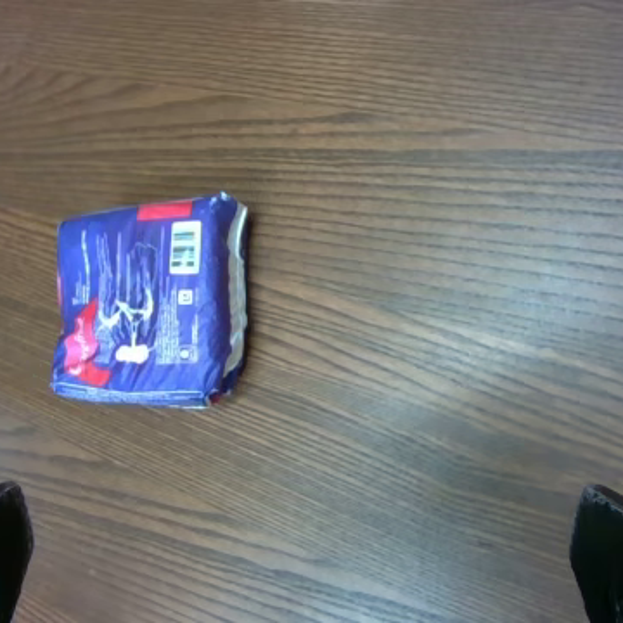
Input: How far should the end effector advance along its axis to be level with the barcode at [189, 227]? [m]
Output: 0.256
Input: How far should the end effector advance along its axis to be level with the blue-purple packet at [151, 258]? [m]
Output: 0.253
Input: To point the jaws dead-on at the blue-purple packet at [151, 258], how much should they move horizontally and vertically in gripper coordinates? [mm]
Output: left 91, down 44
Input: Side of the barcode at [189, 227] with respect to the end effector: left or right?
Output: left
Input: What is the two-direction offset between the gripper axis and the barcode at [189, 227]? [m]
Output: left 0.067, down 0.025
